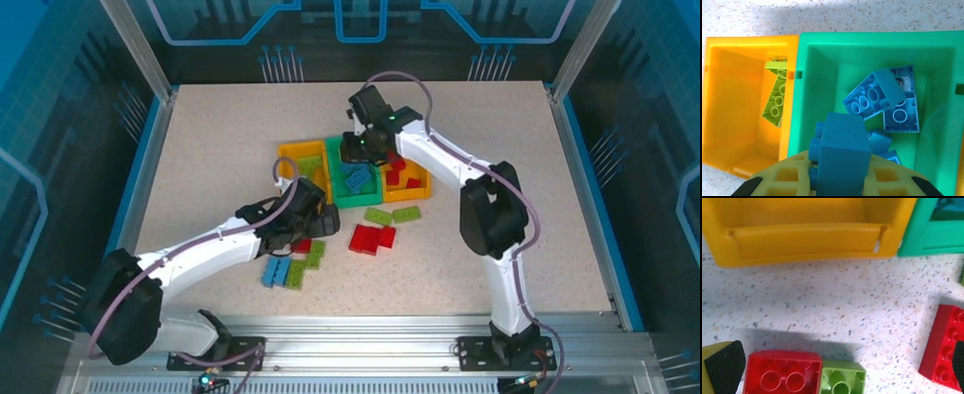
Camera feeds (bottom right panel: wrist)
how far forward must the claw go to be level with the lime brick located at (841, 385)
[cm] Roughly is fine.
3 cm
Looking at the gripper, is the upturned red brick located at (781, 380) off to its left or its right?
left
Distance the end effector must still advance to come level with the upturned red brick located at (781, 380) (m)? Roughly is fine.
0.03 m
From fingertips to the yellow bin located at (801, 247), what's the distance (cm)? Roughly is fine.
8 cm
